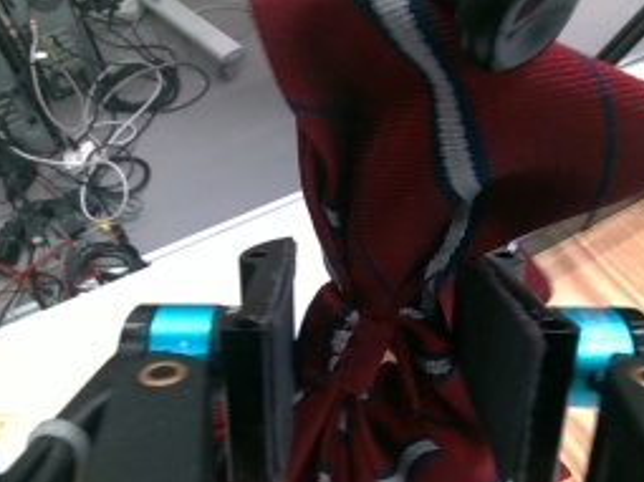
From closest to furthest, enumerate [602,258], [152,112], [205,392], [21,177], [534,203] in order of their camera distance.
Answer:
1. [205,392]
2. [534,203]
3. [602,258]
4. [21,177]
5. [152,112]

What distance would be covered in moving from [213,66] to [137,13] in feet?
1.212

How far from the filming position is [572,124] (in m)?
0.077

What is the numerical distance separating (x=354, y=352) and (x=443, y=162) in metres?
0.044

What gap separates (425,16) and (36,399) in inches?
9.46

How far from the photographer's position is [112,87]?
1.427 m

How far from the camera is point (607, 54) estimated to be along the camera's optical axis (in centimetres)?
126.4

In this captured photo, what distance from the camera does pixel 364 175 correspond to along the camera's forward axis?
8.4 cm

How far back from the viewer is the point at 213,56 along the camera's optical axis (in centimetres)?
144.5

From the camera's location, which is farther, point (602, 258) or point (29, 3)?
point (29, 3)

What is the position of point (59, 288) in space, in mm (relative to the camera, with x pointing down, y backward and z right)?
(94, -1061, -511)

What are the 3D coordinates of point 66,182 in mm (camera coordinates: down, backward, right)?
(-129, -1225, -569)

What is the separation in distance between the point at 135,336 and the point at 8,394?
20.8 cm

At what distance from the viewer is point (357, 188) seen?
3.39 inches

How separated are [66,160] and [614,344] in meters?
1.350

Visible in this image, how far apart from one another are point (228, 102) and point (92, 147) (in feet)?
1.138

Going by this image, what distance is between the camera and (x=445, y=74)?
2.88 inches

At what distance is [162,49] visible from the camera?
1.544 metres

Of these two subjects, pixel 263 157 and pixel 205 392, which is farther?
pixel 263 157

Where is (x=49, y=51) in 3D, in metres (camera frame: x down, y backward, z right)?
(-0.454, -1.325, -0.654)

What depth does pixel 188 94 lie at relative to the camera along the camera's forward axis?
1425 mm

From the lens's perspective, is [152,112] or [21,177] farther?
[152,112]

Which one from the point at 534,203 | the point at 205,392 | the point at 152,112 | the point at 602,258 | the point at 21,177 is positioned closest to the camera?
the point at 205,392
